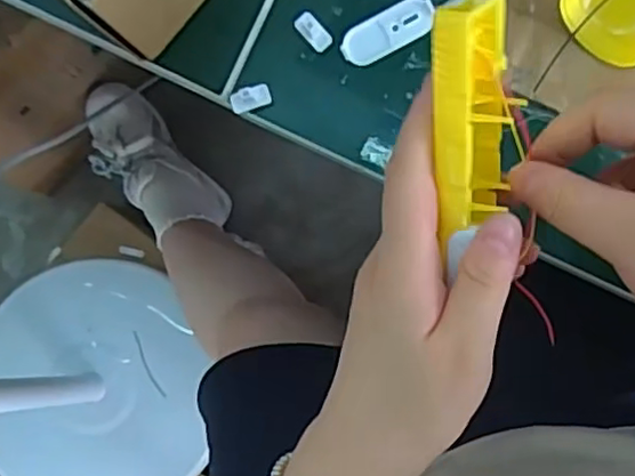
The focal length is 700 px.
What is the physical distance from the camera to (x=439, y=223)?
27.4 centimetres

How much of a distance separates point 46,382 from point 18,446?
97 mm

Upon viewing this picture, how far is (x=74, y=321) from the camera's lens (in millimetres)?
1061

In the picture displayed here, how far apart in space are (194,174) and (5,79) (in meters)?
0.251

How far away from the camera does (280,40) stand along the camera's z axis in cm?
38.5

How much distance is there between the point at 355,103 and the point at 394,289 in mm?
143

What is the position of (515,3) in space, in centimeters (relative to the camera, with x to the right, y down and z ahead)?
(10.2, -11.7, 36.1)

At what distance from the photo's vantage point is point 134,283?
1072 millimetres

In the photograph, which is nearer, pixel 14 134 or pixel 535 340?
pixel 535 340

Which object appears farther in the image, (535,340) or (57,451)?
(57,451)

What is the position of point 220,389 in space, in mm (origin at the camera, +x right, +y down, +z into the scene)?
(-86, 144, 663)

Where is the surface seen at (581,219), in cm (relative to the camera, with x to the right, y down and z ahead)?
(9.7, -0.7, 24.6)

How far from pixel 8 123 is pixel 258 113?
2.362 ft

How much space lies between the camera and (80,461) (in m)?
1.028

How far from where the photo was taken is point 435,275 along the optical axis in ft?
0.867

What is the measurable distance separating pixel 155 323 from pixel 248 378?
414mm

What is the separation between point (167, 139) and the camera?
42.88 inches

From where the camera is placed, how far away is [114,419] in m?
1.023

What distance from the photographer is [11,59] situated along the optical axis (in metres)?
0.958

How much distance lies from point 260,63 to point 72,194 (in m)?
0.881
